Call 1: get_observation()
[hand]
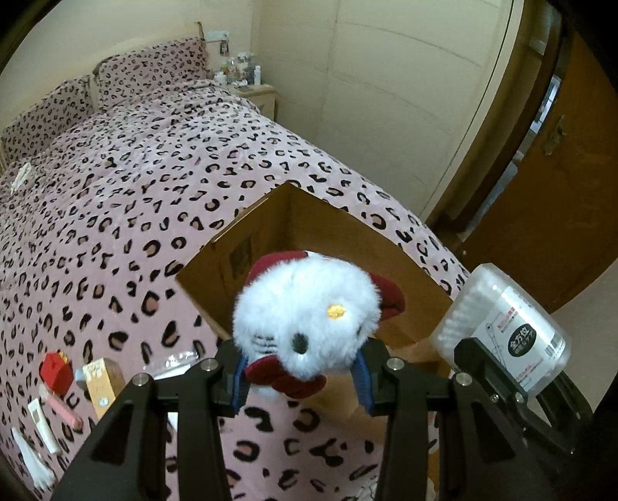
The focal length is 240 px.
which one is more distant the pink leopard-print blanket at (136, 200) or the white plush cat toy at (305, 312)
the pink leopard-print blanket
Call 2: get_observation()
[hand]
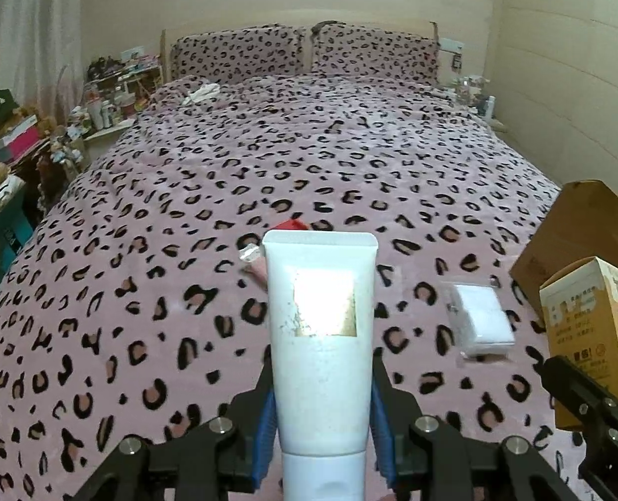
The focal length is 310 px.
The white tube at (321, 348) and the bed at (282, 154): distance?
approximately 0.609 metres
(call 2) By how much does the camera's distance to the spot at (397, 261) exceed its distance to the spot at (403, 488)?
approximately 0.338 metres
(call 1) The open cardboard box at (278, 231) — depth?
approximately 0.268 metres
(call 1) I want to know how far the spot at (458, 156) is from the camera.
approximately 0.708 metres
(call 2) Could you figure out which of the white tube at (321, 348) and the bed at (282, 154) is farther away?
the bed
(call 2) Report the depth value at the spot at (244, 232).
approximately 0.448 metres
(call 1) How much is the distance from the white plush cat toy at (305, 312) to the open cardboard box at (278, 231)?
approximately 0.202 metres
